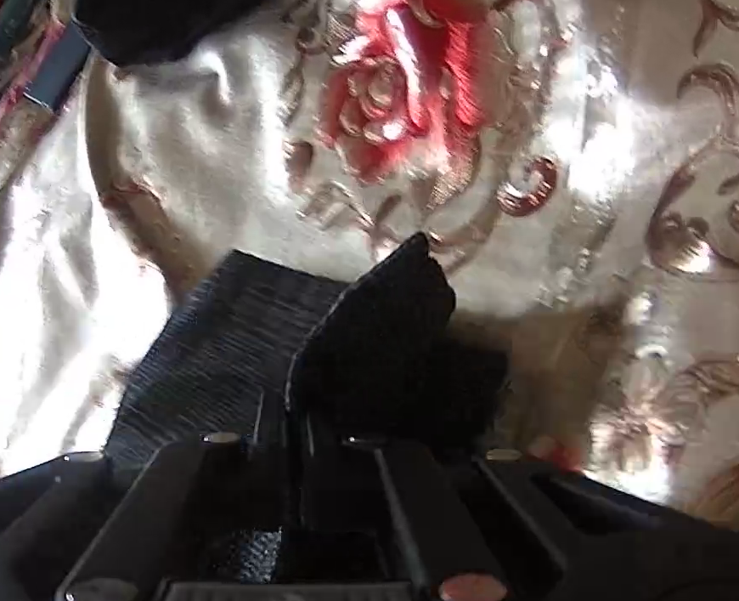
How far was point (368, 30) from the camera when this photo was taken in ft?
0.821

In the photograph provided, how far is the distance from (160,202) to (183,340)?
10.7cm

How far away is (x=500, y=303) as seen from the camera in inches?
6.73

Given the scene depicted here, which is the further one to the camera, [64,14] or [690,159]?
[64,14]

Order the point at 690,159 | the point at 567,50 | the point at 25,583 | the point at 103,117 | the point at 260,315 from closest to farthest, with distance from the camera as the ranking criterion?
the point at 25,583 < the point at 690,159 < the point at 567,50 < the point at 260,315 < the point at 103,117

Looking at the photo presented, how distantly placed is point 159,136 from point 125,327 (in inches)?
4.62

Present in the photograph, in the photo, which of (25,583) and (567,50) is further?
(567,50)

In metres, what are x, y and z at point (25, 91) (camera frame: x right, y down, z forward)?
(-0.514, -0.314, 0.814)

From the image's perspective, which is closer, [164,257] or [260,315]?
[260,315]

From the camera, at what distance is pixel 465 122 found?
20.4 centimetres

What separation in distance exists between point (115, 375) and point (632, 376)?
0.214 meters

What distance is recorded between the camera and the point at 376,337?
131 mm

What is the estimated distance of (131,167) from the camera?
32.8 cm

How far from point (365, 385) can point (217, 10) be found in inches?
11.43

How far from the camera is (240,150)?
0.286 metres

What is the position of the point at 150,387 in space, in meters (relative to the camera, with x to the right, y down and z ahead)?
(-0.079, 0.032, 0.219)

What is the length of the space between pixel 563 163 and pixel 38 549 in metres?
0.156

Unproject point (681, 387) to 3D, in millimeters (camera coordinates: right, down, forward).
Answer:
(62, 18, 113)

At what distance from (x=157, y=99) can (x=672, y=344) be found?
0.331m

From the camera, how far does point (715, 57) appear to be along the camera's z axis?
131 mm

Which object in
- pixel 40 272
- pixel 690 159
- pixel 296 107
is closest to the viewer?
pixel 690 159

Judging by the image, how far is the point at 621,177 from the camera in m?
0.149

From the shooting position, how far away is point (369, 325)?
0.130 metres
